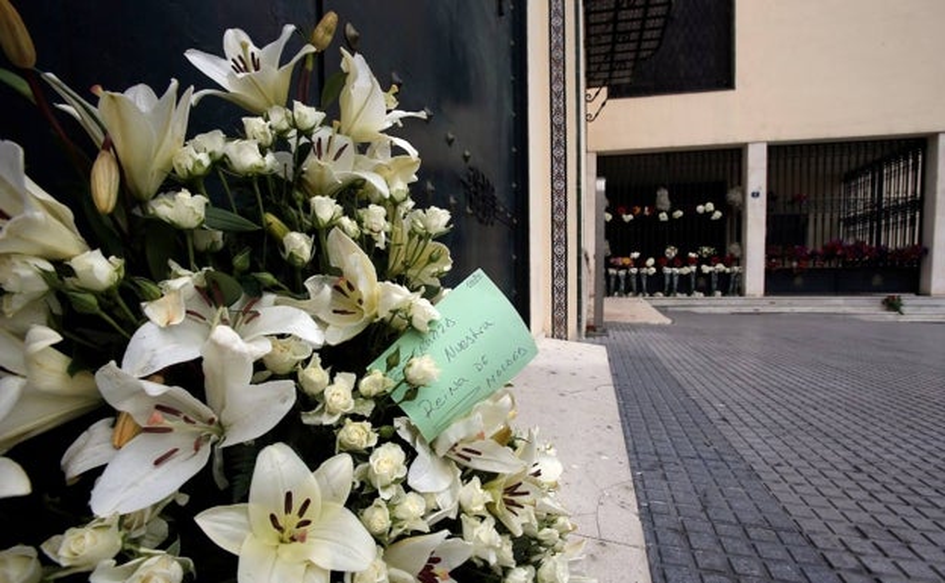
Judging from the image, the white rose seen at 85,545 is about 0.048 metres long.
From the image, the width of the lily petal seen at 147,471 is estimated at 0.044 metres.
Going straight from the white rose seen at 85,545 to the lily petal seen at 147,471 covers 0.054 metres.
